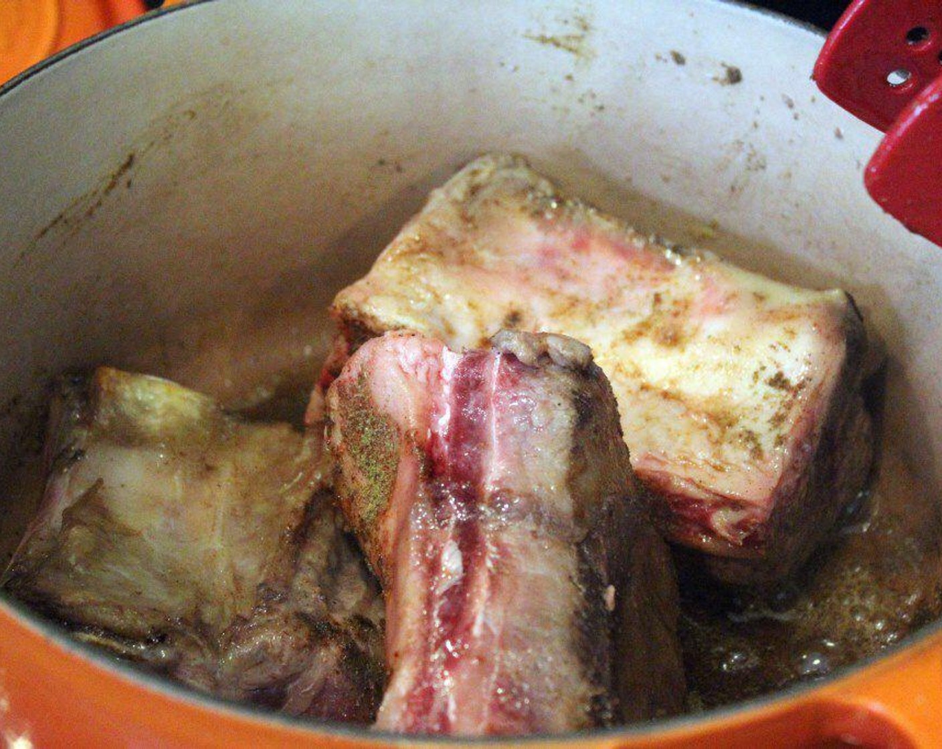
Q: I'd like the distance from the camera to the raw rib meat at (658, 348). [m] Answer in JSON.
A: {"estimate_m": 0.322}
